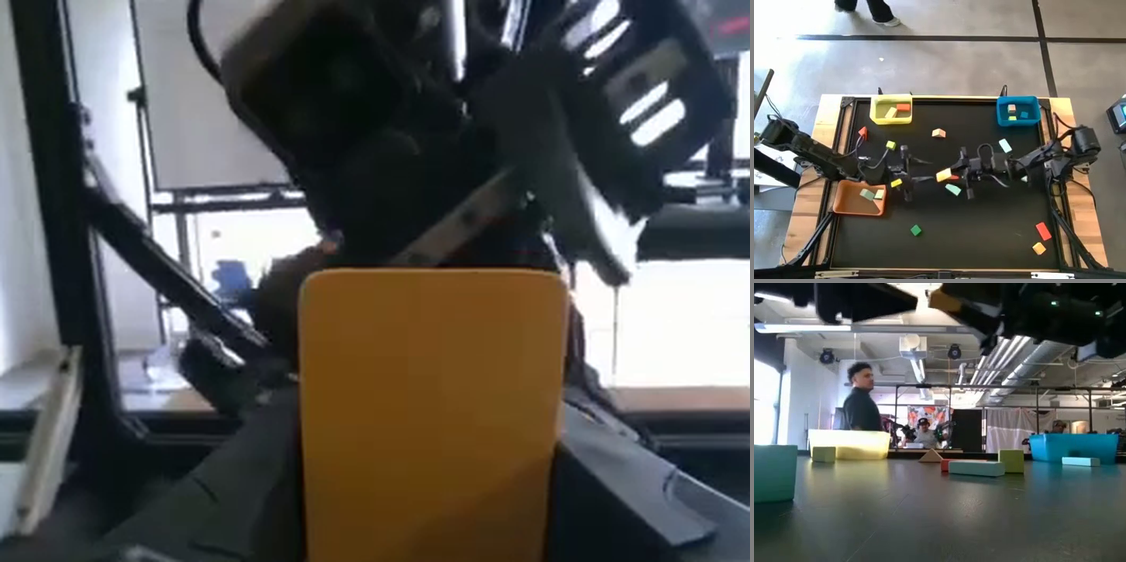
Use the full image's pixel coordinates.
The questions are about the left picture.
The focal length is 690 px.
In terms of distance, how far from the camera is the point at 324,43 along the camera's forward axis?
0.682 ft

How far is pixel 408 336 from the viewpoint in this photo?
3.22 inches

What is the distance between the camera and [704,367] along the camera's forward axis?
2921mm

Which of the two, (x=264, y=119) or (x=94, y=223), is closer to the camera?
(x=264, y=119)

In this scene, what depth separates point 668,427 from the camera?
0.569 m

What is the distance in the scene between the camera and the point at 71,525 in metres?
0.489

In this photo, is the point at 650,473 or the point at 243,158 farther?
the point at 243,158

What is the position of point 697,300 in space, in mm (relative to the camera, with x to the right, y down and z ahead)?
(1335, 80, 2904)

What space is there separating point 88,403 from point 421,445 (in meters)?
0.548

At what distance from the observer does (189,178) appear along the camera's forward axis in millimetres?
3175

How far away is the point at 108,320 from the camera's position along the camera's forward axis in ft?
1.852

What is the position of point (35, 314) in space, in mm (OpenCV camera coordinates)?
(-1548, 155, 3098)

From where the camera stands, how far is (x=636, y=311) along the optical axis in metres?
2.972

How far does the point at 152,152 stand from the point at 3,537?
288.8 centimetres

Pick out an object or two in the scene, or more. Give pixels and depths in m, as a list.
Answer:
- yellow-orange block (430,436): 0.084 m

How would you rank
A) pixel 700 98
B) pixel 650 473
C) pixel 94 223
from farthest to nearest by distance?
pixel 94 223 > pixel 700 98 > pixel 650 473

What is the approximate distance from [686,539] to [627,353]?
10.260ft

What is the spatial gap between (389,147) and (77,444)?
1.553 ft
